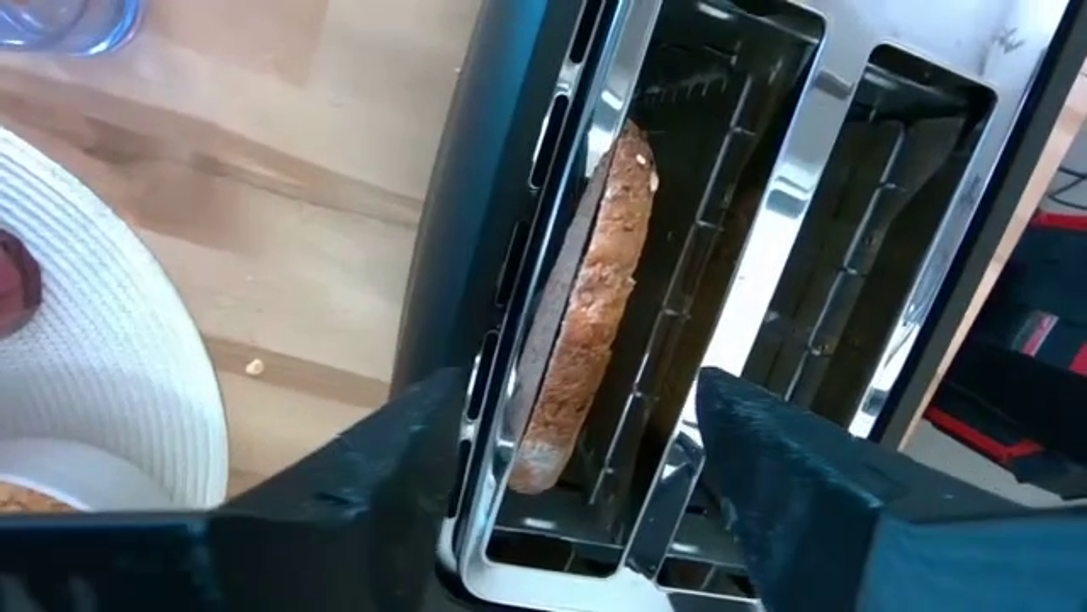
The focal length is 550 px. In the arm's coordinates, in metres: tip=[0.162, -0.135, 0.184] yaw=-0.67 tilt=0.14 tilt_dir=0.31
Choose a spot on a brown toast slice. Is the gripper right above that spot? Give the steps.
Brown toast slice: pixel (590, 306)
Going straight down, the gripper lands at: (594, 399)
Error right in the picture ≈ -0.001 m
Error up in the picture ≈ 0.019 m
Picture right, in the arm's axes = (cos(yaw), sin(yaw)) = (cos(-0.67), sin(-0.67)) = (0.784, -0.621)
Picture up, in the arm's axes = (-sin(yaw), cos(yaw)) = (0.621, 0.784)
Move = error right × picture right + error up × picture up = -0.001 × (0.784, -0.621) + 0.019 × (0.621, 0.784) = (0.011, 0.016) m
New position = tip + move = (0.162, -0.135) + (0.011, 0.016) = (0.173, -0.119) m
Length of the move = √(0.011² + 0.016²) = 0.019 m
Lined up (within 0.02 m)? 0.019 < 0.02, so yes
